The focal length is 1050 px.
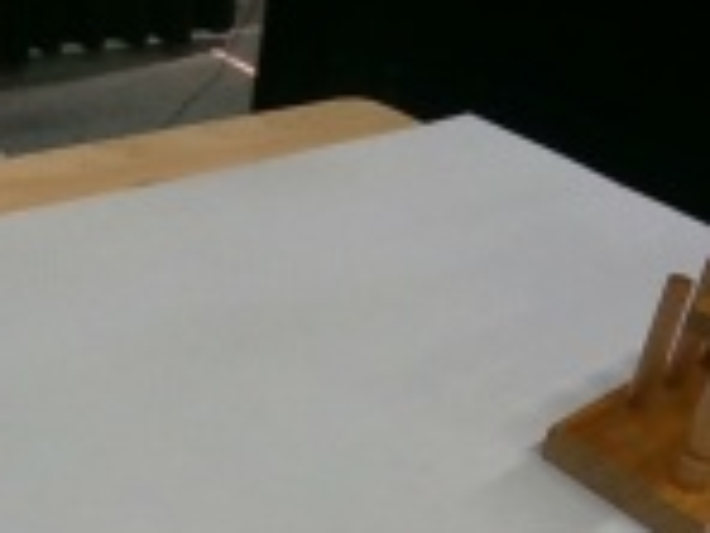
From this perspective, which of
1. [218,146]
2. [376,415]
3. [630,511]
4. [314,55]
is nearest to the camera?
[630,511]

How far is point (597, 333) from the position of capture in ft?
1.650

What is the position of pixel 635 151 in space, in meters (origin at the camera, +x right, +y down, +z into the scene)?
(0.314, -0.127, 1.221)

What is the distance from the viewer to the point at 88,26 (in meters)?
2.569

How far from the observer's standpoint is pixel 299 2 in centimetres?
164.2

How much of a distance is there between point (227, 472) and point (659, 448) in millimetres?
164

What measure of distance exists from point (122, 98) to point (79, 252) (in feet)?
6.550

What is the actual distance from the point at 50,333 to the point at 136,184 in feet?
0.642

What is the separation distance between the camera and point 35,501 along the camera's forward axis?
0.331 m

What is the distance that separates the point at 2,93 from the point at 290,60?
925 mm

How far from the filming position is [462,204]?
24.00 inches

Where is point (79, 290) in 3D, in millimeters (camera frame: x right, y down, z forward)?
(-122, 11, 452)

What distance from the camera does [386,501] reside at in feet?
1.197

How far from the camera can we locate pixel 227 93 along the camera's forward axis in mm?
2545

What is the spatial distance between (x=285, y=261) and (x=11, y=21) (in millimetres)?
2119

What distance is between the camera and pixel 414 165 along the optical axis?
0.651m

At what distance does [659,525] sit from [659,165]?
0.877 meters

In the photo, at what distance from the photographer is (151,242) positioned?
503 millimetres

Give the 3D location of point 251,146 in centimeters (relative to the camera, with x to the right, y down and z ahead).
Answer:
(-6.8, -7.7, 68.4)

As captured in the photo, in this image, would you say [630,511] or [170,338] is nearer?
[630,511]

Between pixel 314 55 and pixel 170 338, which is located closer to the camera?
pixel 170 338

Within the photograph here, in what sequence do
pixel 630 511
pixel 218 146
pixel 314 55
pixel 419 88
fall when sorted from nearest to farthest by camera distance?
1. pixel 630 511
2. pixel 218 146
3. pixel 419 88
4. pixel 314 55

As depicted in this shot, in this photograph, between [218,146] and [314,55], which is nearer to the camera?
[218,146]
